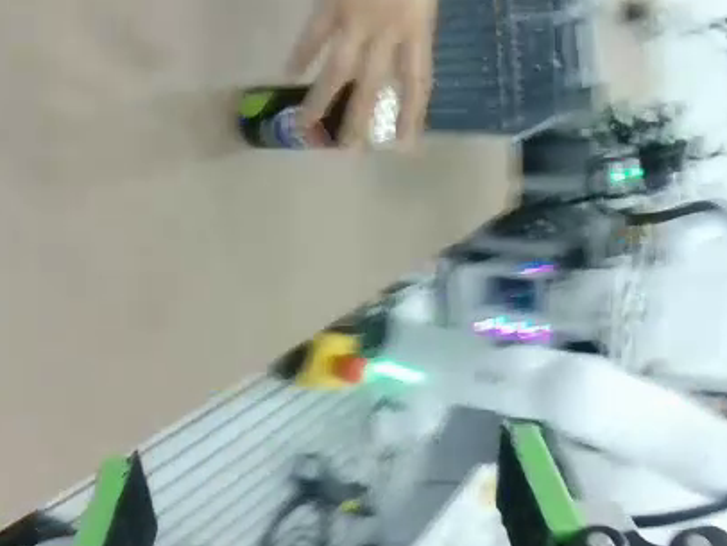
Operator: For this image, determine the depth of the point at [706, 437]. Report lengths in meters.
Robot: Maybe 0.759 m.
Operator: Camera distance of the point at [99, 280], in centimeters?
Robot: Somewhere near 45.6 cm.
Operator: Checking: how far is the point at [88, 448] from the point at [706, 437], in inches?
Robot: Roughly 29.0 in in a straight line.
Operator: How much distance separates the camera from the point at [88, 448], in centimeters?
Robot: 46.0 cm.
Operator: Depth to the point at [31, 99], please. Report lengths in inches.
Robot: About 15.2 in.
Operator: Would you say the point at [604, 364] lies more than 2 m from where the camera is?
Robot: no
